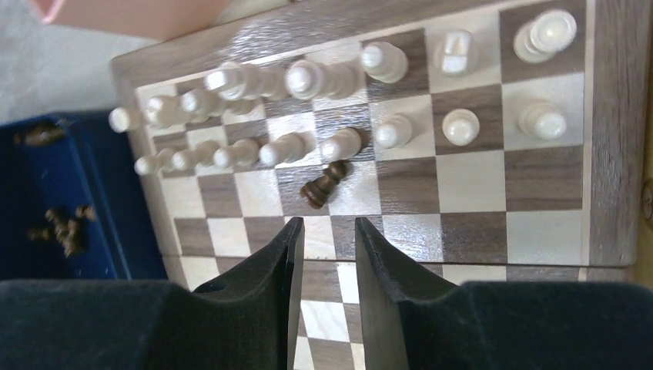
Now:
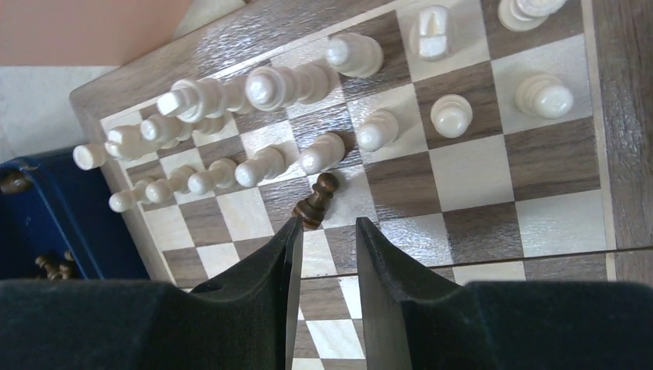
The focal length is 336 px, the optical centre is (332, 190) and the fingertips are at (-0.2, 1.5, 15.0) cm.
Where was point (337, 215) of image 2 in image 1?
[343, 203]
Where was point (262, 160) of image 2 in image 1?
[284, 144]
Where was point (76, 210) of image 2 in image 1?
[101, 168]
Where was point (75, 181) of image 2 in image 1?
[104, 141]
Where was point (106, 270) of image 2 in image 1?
[120, 229]
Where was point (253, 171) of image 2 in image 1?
[276, 153]
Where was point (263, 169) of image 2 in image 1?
[284, 153]
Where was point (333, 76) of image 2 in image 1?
[359, 78]
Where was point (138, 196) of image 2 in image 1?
[163, 162]
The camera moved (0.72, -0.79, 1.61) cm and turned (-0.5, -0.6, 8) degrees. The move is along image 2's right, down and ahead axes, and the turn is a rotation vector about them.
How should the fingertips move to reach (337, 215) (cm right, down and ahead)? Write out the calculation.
Match in image 1: (343, 203)
Lens distortion: small
Without the rotation = (343, 203) rotated by (0.5, 0.6, -8) degrees = (348, 198)
Shift in y = 198 - 215 = -17 px
Pixels from centre = 198 - 190 = 8 px
Depth = (focal length * move down - pixels from centre * move ahead) / shift = (336 * (-0.79) - 8 * 1.61) / (-17) = (-265.44 - 12.88) / (-17) = -278.32 / (-17) = 16.4 cm
Right of the camera = (x - centre x) * depth / focal length = (337 - 332) * 16.4 / 336 = 0.2 cm
Down from the camera = (y - centre y) * depth / focal length = (215 - 190) * 16.4 / 336 = 1.2 cm
From the fingertips = (right, down, depth) - fingertips = (0.2, 1.2, 16.4) - (-0.2, 1.5, 15.0) = (0.4, -0.3, 1.4) cm
Between the fingers? maybe
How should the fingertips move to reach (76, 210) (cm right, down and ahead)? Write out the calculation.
Match in image 1: (101, 168)
Lens distortion: small
Without the rotation = (101, 168) rotated by (0.5, 0.6, -8) degrees = (105, 197)
Shift in x = 105 - 76 = 29 px
Pixels from centre = 105 - 332 = -227 px
Depth = (focal length * move right - pixels from centre * move ahead) / shift = (336 * 0.72 - (-227) * 1.61) / 29 = (241.92 - (-365.47)) / 29 = 607.39 / 29 = 20.9 cm
Right of the camera: about -16.2 cm
Down from the camera: about 1.2 cm
From the fingertips = (right, down, depth) - fingertips = (-16.2, 1.2, 20.9) - (-0.2, 1.5, 15.0) = (-16.0, -0.3, 5.9) cm
Between the fingers? no
